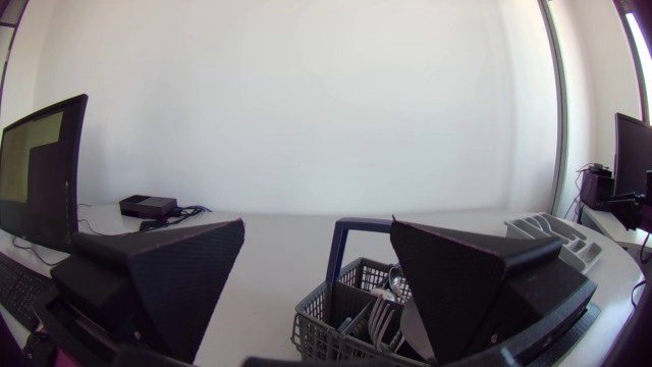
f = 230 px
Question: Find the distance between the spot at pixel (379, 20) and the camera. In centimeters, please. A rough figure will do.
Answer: Looks like 74 cm.

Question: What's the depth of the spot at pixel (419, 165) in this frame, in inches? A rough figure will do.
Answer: Maybe 32 in.

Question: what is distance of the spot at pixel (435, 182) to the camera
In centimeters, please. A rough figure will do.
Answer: Maybe 84 cm.

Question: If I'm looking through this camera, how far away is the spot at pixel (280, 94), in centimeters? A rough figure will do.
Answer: Maybe 78 cm.

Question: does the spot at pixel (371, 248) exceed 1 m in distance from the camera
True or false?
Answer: false

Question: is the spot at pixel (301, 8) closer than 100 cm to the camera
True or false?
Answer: true

